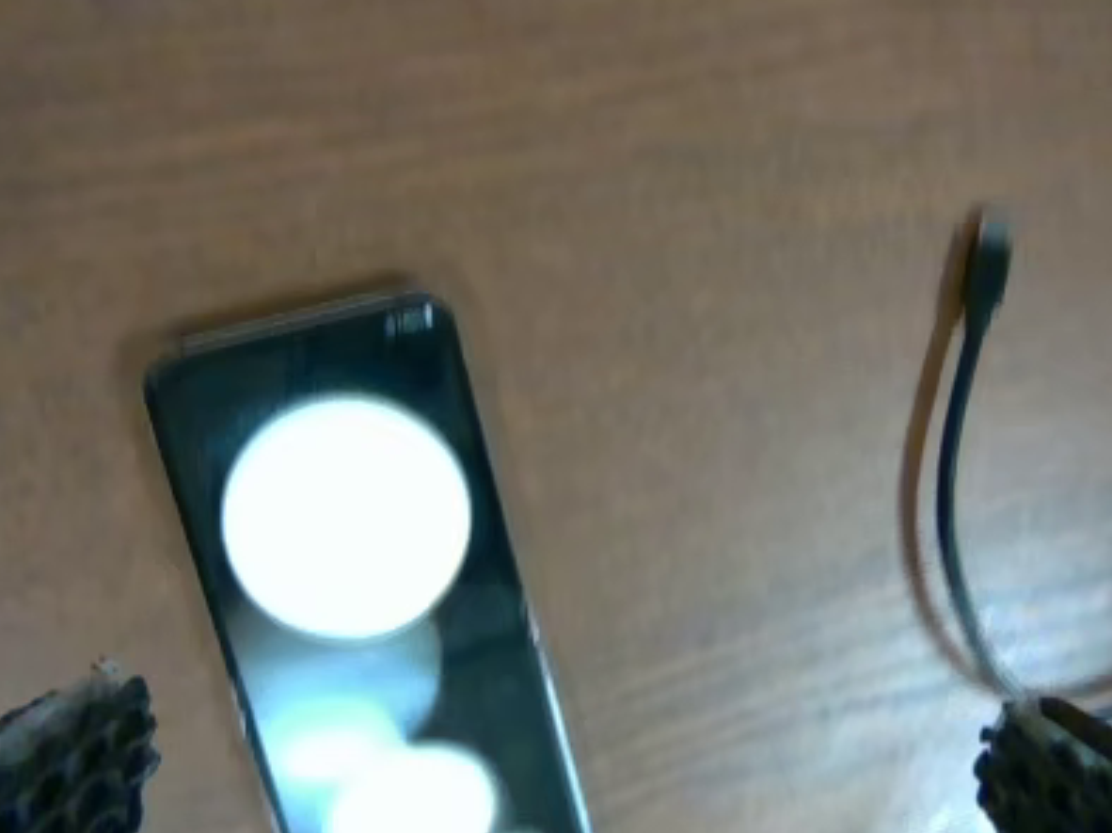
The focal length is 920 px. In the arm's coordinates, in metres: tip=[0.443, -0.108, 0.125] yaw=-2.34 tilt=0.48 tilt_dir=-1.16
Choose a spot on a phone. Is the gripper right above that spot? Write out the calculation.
Phone: at (314, 416)
Going straight down, the gripper lands at: (479, 546)
Offset right in the picture ≈ -0.038 m
Offset up in the picture ≈ 0.030 m
Picture right, in the arm's axes = (cos(yaw), sin(yaw)) = (cos(-2.34), sin(-2.34)) = (-0.696, -0.718)
Picture up, in the arm's axes = (-sin(yaw), cos(yaw)) = (0.718, -0.696)
Move = offset right × picture right + offset up × picture up = -0.038 × (-0.696, -0.718) + 0.030 × (0.718, -0.696) = (0.048, 0.006) m
New position = tip + move = (0.443, -0.108) + (0.048, 0.006) = (0.491, -0.102) m
Length of the move = √(0.048² + 0.006²) = 0.048 m
Lined up (within 0.02 m)? 0.048 ≥ 0.02, so no
